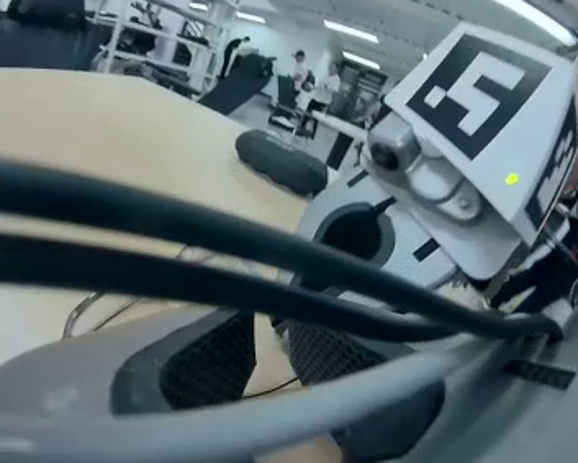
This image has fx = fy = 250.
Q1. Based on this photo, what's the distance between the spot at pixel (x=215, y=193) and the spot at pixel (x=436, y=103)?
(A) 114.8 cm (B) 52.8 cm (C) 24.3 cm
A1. (C) 24.3 cm

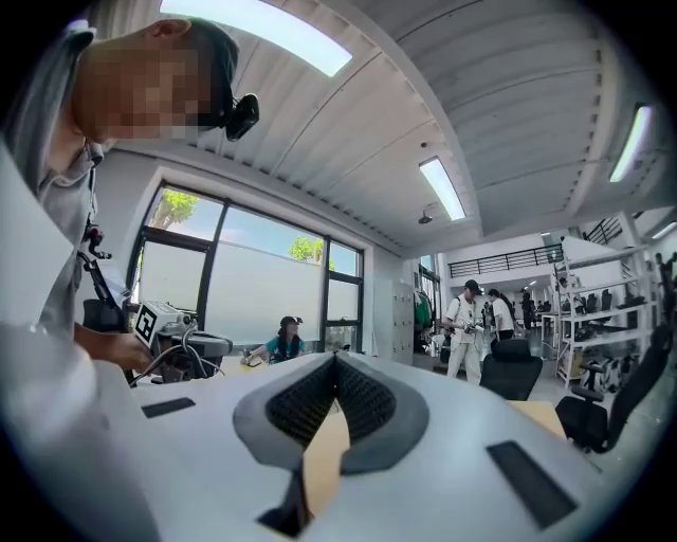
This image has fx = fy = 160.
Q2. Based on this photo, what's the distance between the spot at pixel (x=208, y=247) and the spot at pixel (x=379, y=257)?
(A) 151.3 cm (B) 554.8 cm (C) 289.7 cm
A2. (C) 289.7 cm

